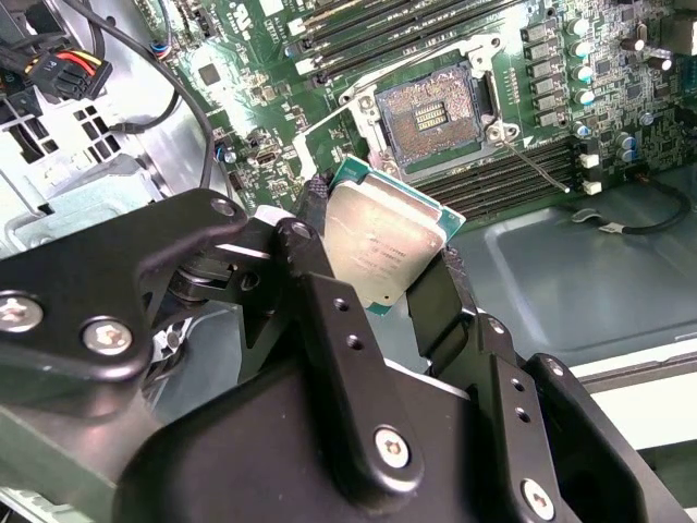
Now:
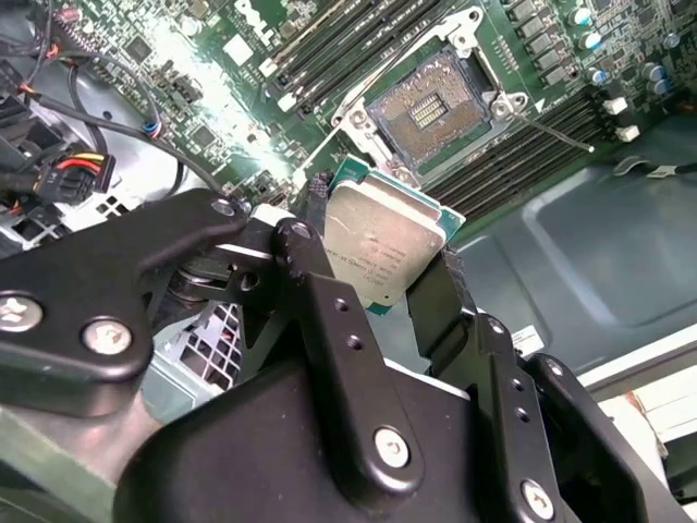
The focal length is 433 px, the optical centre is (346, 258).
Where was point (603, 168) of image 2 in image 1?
[563, 212]
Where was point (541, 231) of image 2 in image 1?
[499, 253]
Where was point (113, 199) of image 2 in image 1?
[93, 110]
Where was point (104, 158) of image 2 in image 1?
[100, 63]
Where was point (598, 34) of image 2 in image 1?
[592, 93]
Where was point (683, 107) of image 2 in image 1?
[640, 178]
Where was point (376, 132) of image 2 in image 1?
[378, 121]
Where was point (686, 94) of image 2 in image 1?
[645, 168]
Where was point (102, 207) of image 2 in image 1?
[80, 114]
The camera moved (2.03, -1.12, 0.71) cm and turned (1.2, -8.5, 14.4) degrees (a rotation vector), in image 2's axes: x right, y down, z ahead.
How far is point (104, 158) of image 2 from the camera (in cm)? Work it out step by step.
In image 1: (100, 63)
Lens distortion: small
Corrected for the turn = (100, 63) rotated by (-1.2, 8.5, -14.4) degrees = (145, 142)
Parallax in x = 145 - 104 = 41 px
Pixels from centre = 145 - 346 = -201 px
Depth = (focal length * move right - pixels from centre * move ahead) / parallax = (433 * 2.03 - (-201) * 0.71) / 41 = (878.99 - (-142.71)) / 41 = 1021.7 / 41 = 24.9 cm
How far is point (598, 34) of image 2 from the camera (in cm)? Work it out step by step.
In image 1: (592, 93)
Lens distortion: small
Corrected for the turn = (592, 93) rotated by (-1.2, 8.5, -14.4) degrees = (627, 19)
Parallax in x = 627 - 598 = 29 px
Pixels from centre = 627 - 346 = 281 px
Depth = (focal length * move right - pixels from centre * move ahead) / parallax = (433 * 2.03 - 281 * 0.71) / 29 = (878.99 - 199.51) / 29 = 679.48 / 29 = 23.4 cm
